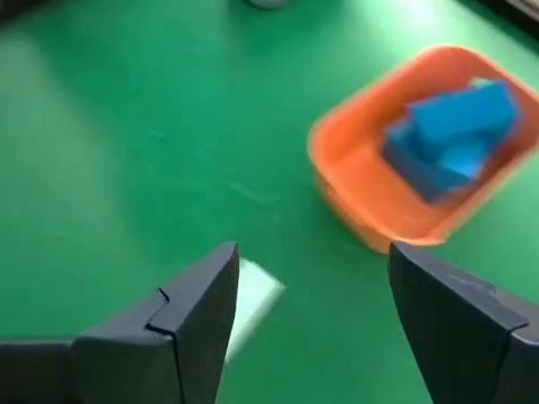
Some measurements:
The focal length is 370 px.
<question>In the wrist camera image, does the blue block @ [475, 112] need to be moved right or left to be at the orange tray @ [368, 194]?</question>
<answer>left</answer>
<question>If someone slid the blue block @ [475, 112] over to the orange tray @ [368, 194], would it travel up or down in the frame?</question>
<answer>down</answer>
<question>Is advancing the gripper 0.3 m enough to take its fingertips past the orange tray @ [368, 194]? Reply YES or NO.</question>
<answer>YES</answer>
